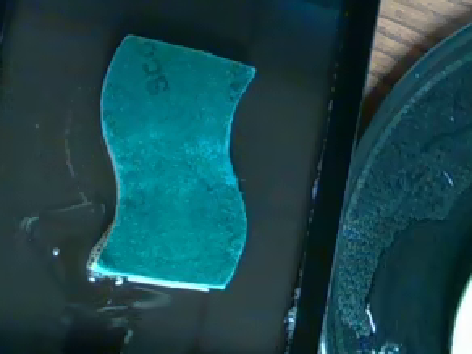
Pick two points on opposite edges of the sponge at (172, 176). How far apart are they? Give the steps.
Physical size ≈ 12.1 cm
Endpoints: (166, 286), (180, 46)
Apparent size = √((180 − 166)² + (286 − 46)²) = 240 px
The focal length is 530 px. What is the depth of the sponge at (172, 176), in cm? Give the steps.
Distance from the camera = focal length × physical size ÷ apparent size = 530 × 12.1 ÷ 240 = 26.7 cm
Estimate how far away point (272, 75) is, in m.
0.29
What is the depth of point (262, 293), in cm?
29.3
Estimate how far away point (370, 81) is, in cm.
31.5
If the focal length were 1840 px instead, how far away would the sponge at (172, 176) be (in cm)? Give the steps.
Distance from the camera = focal length × physical size ÷ apparent size = 1840 × 12.1 ÷ 240 = 92.8 cm
